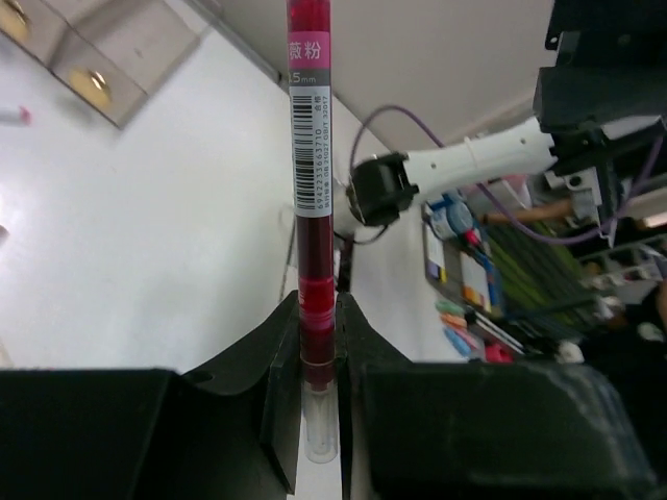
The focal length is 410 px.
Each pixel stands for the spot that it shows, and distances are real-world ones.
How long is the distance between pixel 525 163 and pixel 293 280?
33.7 centimetres

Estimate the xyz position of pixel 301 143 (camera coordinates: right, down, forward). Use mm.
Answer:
(-8, -25, 96)

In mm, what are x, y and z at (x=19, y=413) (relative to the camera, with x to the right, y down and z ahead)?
(-25, 13, 32)

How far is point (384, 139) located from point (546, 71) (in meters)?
0.717

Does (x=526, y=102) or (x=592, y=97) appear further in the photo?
(x=526, y=102)

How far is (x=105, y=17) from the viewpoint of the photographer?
0.470m

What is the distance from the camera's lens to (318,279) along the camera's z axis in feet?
0.350

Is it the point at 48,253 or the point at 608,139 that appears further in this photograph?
the point at 608,139

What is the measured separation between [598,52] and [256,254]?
16.39 inches

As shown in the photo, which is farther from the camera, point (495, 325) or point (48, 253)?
point (495, 325)

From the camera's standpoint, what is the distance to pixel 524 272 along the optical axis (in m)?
3.368

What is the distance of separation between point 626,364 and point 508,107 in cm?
62.6

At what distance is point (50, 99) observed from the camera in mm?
394

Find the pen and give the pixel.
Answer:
(314, 208)

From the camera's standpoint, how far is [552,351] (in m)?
1.061

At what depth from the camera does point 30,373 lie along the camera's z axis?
34mm

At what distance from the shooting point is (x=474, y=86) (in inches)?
30.21

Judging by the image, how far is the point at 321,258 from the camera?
0.105 m
